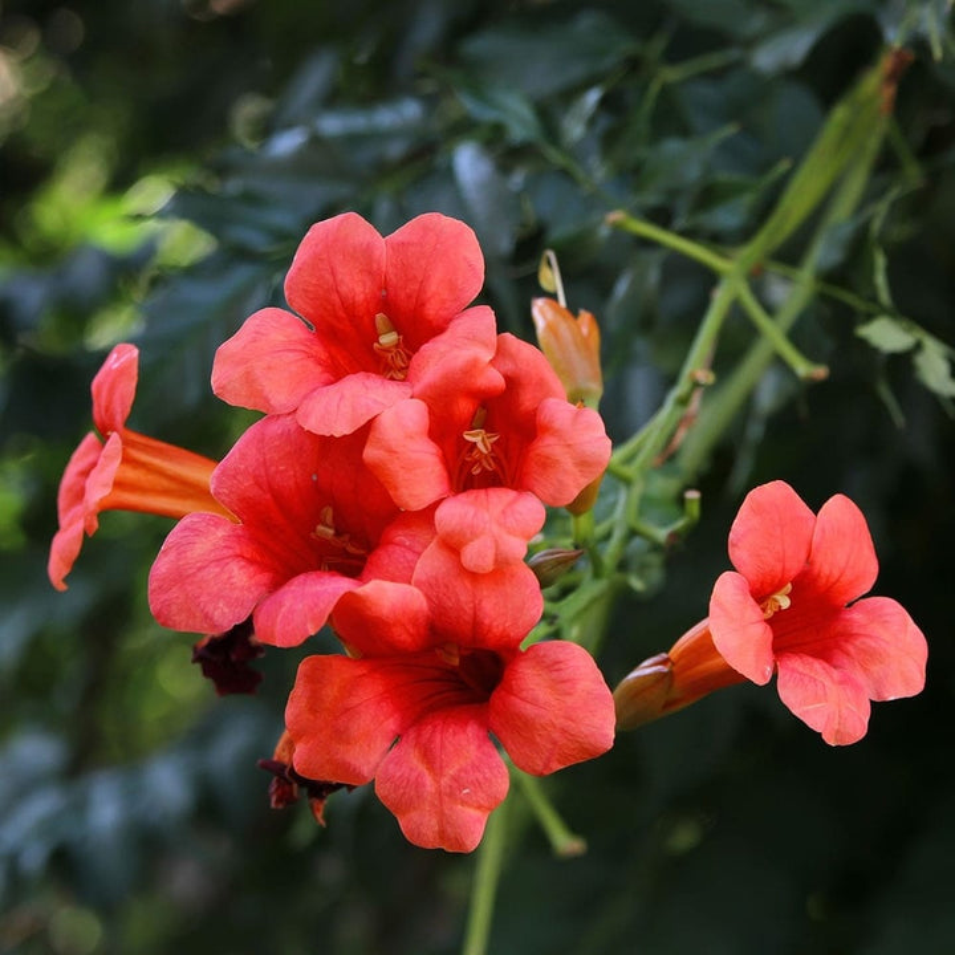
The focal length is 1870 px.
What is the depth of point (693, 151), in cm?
44.8
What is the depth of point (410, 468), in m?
0.317
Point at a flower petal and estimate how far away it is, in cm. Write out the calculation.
Pixel: (72, 509)
Opposite edges: (56, 588), (88, 434)
Apparent span = √((88 - 56)² + (588 - 434)²) = 157 px
Real span ≈ 3.1 cm
Depth = focal length × real span / apparent span = 1870 × 3.1 / 157 = 36.9 cm
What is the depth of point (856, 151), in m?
0.493
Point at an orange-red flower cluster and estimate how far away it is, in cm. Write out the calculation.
Pixel: (380, 527)
Opposite edges: (300, 246), (475, 845)
Apparent span = √((475 - 300)² + (845 - 246)²) = 624 px
Real span ≈ 10.9 cm
Depth = focal length × real span / apparent span = 1870 × 10.9 / 624 = 32.7 cm
